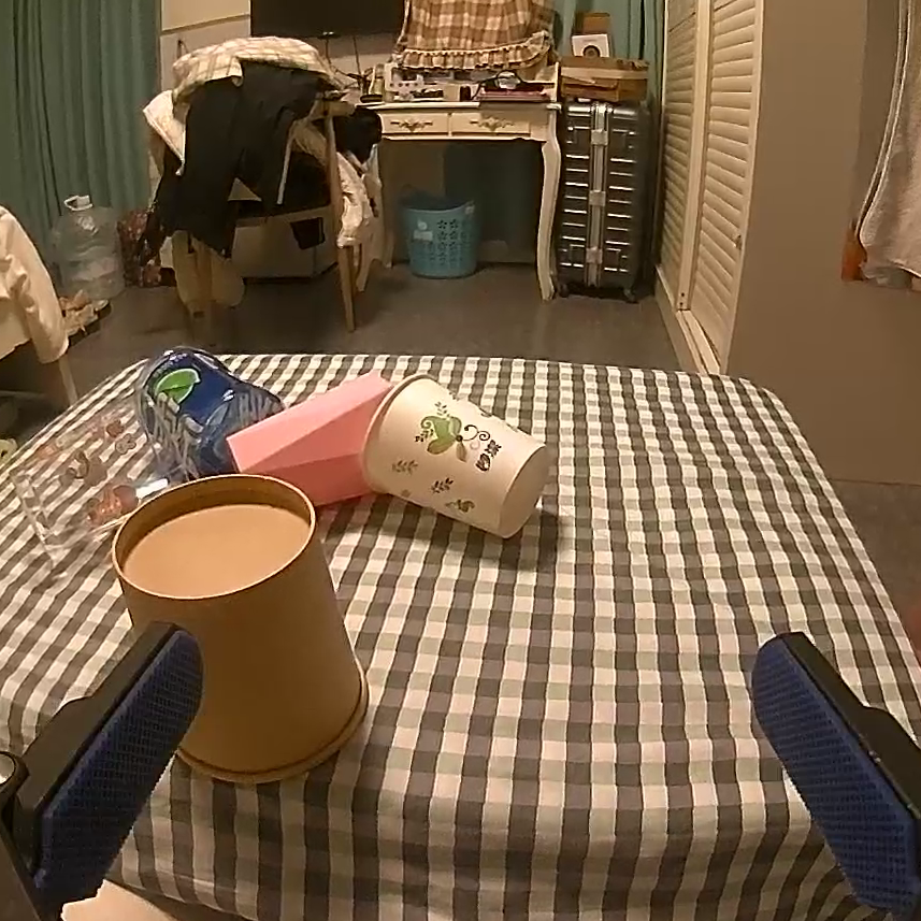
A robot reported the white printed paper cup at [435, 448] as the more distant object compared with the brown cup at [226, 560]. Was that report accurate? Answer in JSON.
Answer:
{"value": "yes"}
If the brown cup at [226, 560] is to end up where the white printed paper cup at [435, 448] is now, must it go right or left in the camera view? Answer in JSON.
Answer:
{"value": "right"}
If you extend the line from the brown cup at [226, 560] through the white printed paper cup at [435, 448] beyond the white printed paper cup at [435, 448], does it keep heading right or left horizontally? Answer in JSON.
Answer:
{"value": "right"}
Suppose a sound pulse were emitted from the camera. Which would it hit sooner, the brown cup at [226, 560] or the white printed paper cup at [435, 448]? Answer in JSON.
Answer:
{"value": "the brown cup"}
